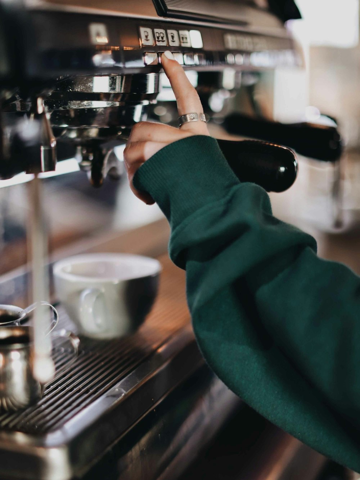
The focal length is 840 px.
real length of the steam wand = 23.0 centimeters
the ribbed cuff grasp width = 7.9 centimeters
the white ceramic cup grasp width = 10.7 centimeters
